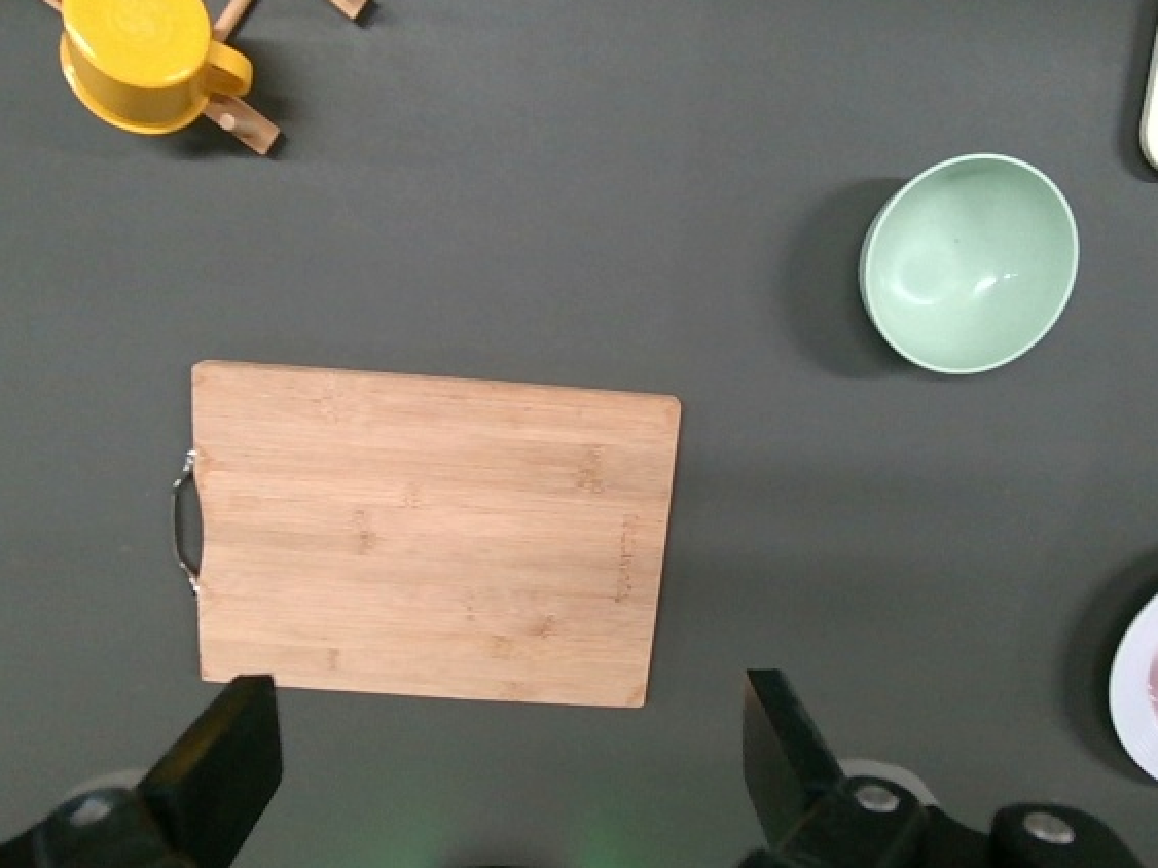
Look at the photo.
Of the wooden cutting board at (422, 535) and the mint-green bowl at (971, 254), the smaller one in real life is the mint-green bowl.
To bring the yellow cup at (142, 62) to the horizontal middle of the image, push it to the right.
Vertical direction of the mint-green bowl at (971, 254) from the wooden cutting board at (422, 535) in the frame: up
Moving the wooden cutting board at (422, 535) over to the yellow cup at (142, 62) requires a horizontal shift in the frame to the left.
In this photo, the way the wooden cutting board at (422, 535) must go, left or right, to reach the mint-green bowl at (971, 254) is right.
